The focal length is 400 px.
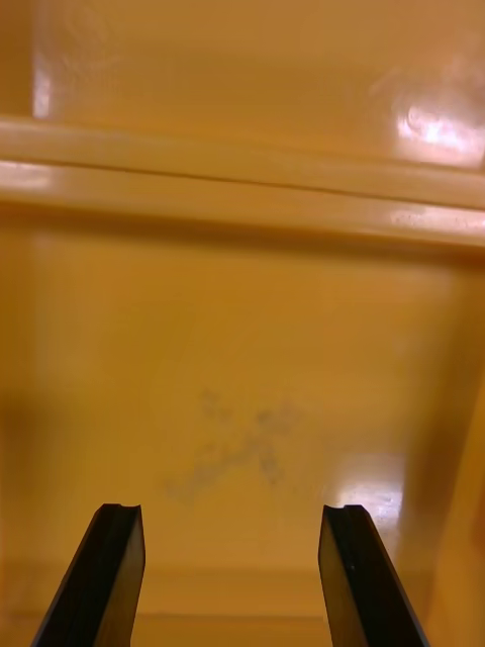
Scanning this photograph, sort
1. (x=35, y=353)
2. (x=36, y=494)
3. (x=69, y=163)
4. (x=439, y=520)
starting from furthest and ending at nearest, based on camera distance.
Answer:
(x=439, y=520), (x=36, y=494), (x=35, y=353), (x=69, y=163)

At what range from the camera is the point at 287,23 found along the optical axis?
0.20 meters

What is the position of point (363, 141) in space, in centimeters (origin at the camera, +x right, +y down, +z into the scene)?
(7.0, -9.9, 21.5)

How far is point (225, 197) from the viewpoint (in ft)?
0.51

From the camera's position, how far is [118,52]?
197 mm

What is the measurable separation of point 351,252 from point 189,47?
0.14m

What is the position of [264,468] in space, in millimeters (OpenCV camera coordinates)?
(20, 94, 257)

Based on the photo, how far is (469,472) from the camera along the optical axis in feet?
0.88

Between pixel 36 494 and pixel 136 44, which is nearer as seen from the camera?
pixel 136 44

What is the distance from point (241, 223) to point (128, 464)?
6.64 inches

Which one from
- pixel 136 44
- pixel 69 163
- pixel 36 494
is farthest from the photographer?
pixel 36 494

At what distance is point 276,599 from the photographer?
0.925ft

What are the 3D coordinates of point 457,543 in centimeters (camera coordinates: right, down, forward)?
(15.6, 15.4, 27.6)

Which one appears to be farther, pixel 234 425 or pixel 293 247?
pixel 234 425

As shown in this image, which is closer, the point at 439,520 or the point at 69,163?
the point at 69,163

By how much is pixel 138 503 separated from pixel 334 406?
14.0cm

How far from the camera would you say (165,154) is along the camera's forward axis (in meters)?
0.15

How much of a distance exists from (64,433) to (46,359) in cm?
4.7

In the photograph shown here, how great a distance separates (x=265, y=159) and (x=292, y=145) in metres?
0.07

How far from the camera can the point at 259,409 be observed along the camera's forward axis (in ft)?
0.81

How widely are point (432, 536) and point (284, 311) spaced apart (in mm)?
199

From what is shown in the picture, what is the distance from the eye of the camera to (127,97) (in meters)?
0.20

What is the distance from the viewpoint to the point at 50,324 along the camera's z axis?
0.23 m
